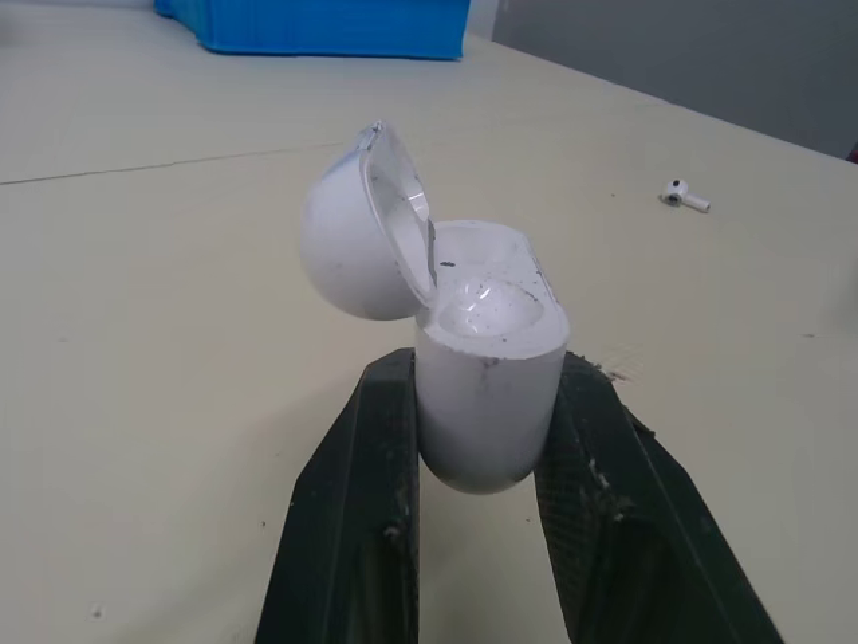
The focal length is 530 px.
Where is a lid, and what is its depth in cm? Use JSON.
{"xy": [368, 234], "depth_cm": 6.5}
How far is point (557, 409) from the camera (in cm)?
7.4
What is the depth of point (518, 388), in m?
0.067
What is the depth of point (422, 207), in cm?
8.5
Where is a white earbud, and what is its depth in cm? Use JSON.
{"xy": [675, 195], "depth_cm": 32.4}
